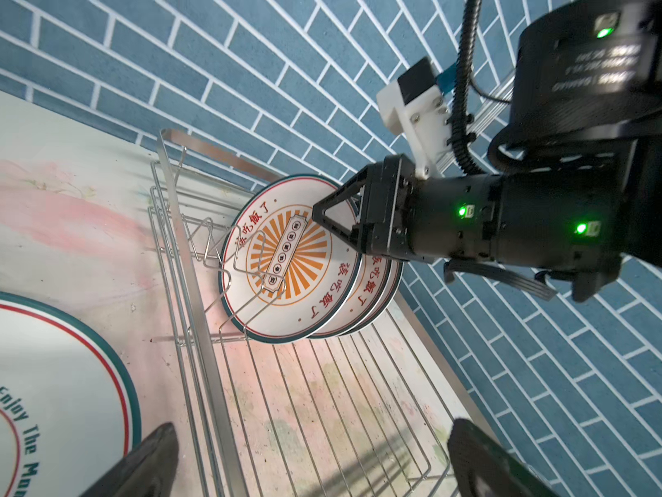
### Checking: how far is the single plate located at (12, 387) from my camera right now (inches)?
6.5 inches

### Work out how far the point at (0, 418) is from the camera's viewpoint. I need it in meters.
0.152 meters

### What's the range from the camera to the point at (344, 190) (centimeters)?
24.3 centimeters

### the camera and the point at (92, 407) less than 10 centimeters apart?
nope

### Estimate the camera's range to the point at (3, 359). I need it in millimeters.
173 millimeters

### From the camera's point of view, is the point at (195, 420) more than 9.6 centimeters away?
yep

